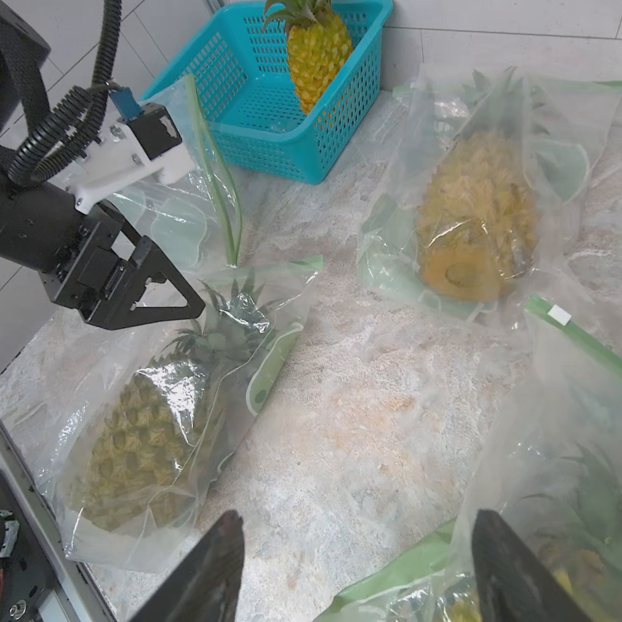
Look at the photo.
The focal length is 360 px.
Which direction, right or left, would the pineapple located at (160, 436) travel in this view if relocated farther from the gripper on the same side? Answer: Left.
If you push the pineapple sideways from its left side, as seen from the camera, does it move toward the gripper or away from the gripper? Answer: Toward the gripper.
